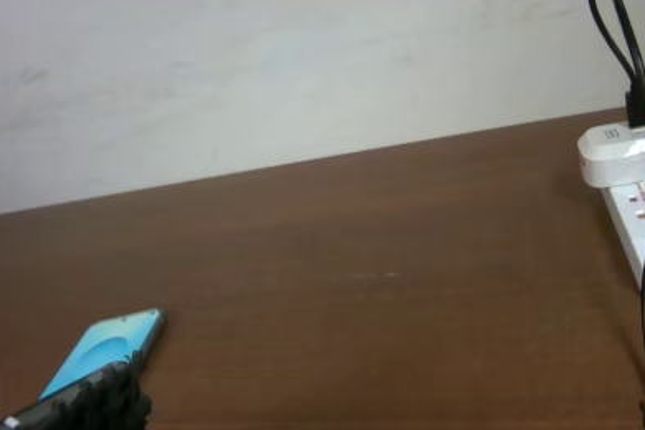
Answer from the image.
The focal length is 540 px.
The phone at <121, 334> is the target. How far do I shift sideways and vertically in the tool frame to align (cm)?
It's 22.2 cm to the left and 20.0 cm down.
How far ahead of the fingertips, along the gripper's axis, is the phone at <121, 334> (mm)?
Around 263 mm forward.
